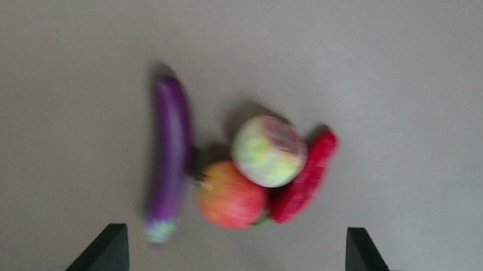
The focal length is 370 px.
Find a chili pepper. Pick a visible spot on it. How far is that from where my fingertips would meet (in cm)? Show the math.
Where the fingertips would meet: pixel (237, 247), depth ≈ 16.4 cm
Chili pepper: pixel (295, 195), depth ≈ 42.5 cm
Ahead = object depth - fingertip depth = 42.5 - 16.4 = 26.1 cm
Right of the fingertips ≈ 4.9 cm
Down from the fingertips ≈ 3.8 cm
Straight-line distance = √(ahead² + right² + down²) = √(26.1² + 4.9² + 3.8²) = 26.8 cm
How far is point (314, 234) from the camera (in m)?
0.508
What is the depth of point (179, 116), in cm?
37.5
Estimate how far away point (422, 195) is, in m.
0.497
